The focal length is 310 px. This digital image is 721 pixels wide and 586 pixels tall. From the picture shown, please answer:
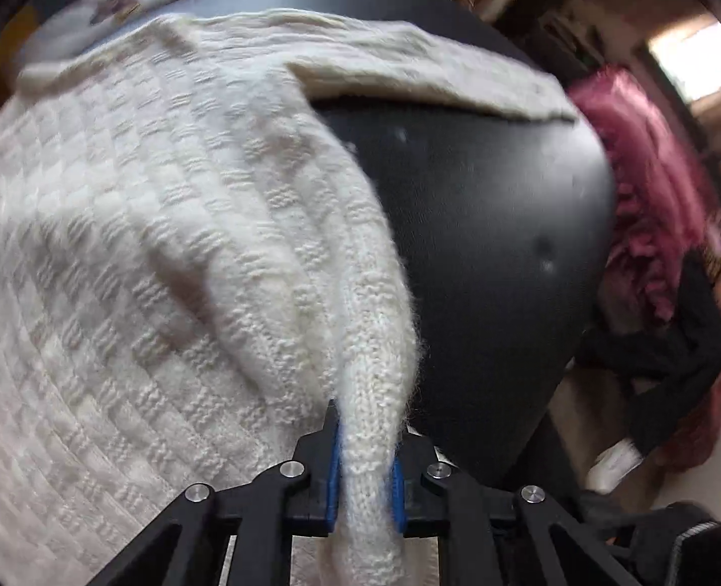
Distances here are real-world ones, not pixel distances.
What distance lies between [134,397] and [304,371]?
0.08 meters

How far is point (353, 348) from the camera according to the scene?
0.11 metres

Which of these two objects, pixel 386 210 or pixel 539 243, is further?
pixel 539 243

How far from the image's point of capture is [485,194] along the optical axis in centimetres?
20.8

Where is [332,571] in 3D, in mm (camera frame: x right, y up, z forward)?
(-11, -99, 77)

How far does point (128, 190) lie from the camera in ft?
0.38

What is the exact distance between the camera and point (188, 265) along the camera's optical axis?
0.375 feet

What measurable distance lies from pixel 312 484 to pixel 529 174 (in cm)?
28.2

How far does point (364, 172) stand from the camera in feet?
0.59

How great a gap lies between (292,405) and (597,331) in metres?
1.11

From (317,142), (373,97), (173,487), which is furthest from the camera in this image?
(373,97)

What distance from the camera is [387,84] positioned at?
19.0 centimetres

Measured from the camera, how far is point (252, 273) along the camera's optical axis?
0.12 meters

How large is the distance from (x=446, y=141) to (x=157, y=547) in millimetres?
265

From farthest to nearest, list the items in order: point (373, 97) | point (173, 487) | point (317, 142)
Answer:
point (373, 97) → point (317, 142) → point (173, 487)

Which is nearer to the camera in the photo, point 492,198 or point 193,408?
point 193,408

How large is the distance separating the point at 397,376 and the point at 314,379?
33 mm

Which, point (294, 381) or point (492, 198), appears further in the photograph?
point (492, 198)

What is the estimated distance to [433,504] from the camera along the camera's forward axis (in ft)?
0.21

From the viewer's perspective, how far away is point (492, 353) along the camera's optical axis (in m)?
0.18

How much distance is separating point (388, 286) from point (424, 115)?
0.17 m

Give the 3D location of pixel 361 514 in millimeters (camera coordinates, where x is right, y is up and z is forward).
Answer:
(0, -64, 73)

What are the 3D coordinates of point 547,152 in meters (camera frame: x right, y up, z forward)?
(0.195, 0.154, 0.259)
